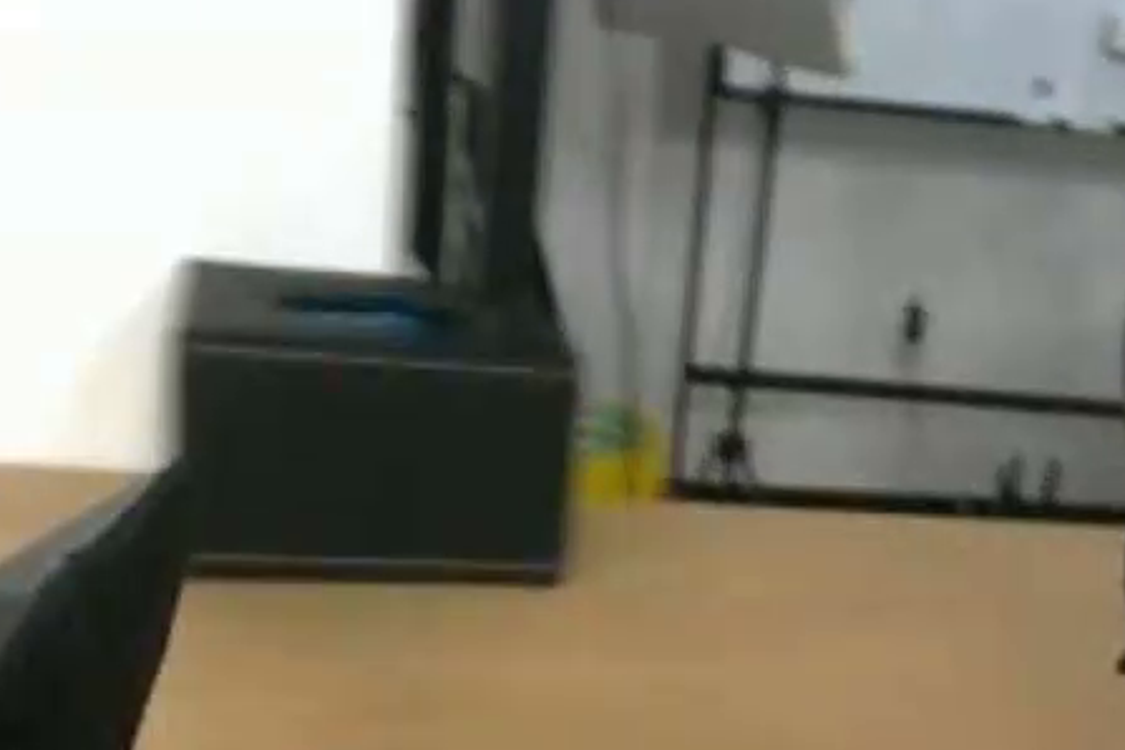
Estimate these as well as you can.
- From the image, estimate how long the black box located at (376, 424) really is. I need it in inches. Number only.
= 7.6
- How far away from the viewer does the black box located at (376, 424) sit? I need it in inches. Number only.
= 23.8
